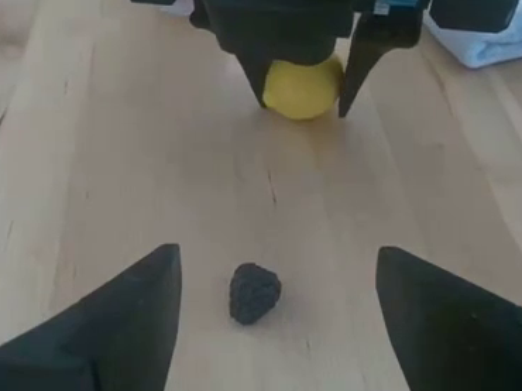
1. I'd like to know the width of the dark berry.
0.022 m
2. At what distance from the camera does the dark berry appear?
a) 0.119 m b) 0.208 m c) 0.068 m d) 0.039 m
b
